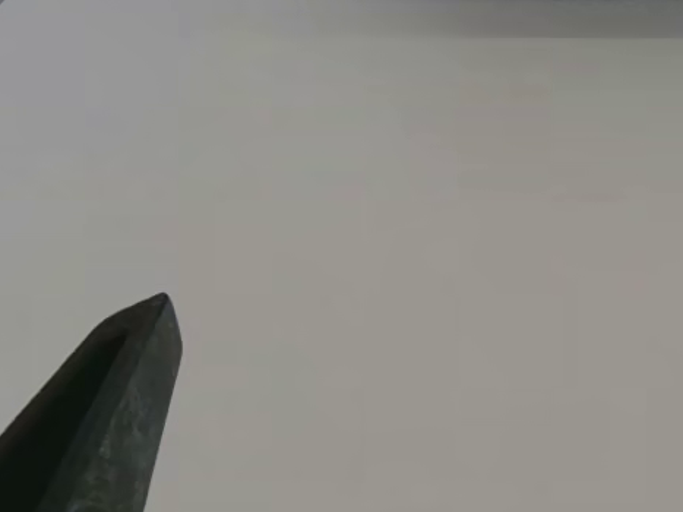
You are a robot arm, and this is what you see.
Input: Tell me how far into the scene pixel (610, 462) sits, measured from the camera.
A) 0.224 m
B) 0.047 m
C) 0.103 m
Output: A)
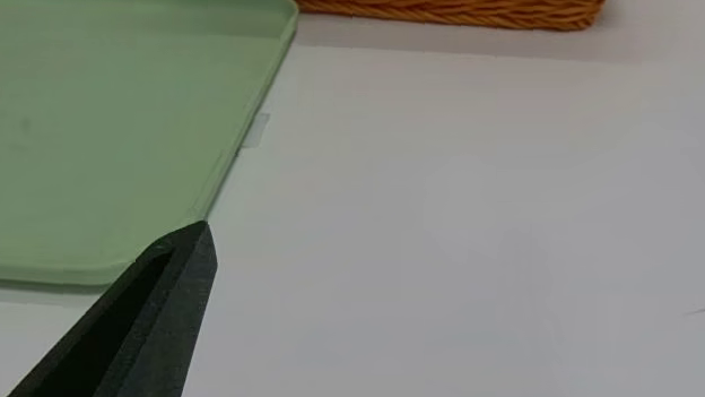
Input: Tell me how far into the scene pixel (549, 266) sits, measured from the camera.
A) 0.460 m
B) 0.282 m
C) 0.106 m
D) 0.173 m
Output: B)
